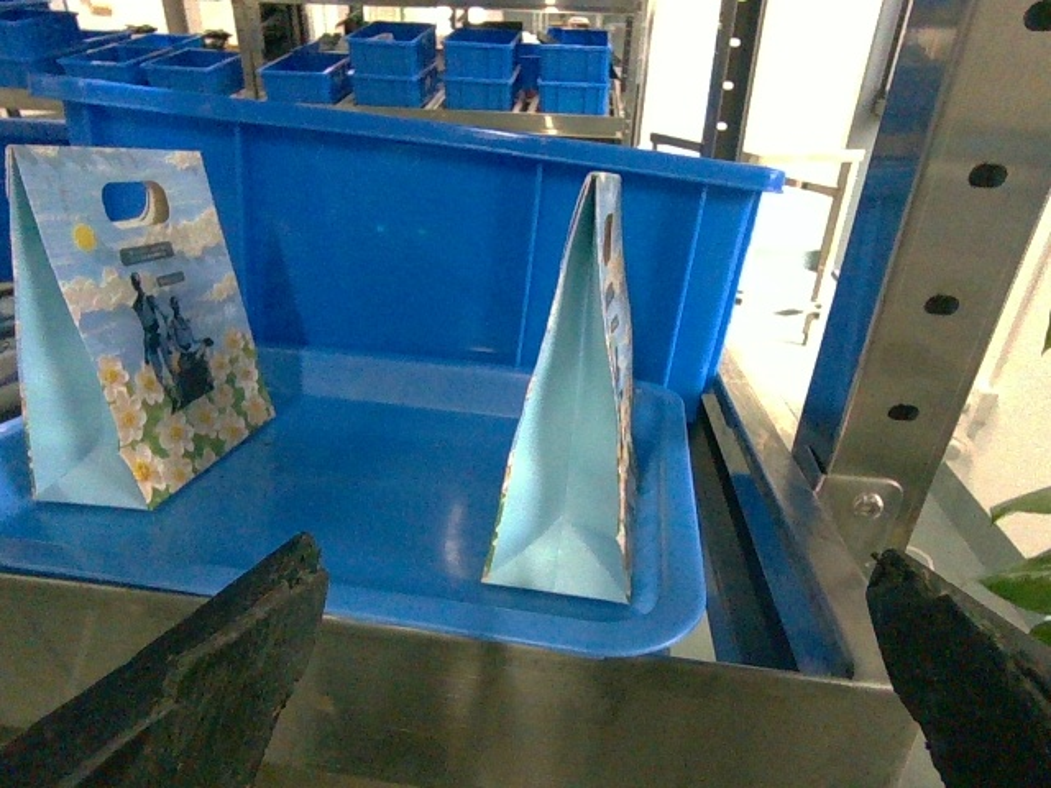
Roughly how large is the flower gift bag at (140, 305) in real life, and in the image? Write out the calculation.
Physical size ~ 16.5 cm
Opposite edges: (131, 150), (153, 506)
Size in pixels = sqrt((153 - 131)**2 + (506 - 150)**2) = 357 px
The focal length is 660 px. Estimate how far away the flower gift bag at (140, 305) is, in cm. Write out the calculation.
Depth = focal length * physical size / size in pixels = 660 * 16.5 / 357 = 30.5 cm
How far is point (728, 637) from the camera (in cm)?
28.5
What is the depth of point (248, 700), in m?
0.08
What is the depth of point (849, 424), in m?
0.29
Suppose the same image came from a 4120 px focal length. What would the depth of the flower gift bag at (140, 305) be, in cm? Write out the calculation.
Depth = focal length * physical size / size in pixels = 4120 * 16.5 / 357 = 190.4 cm
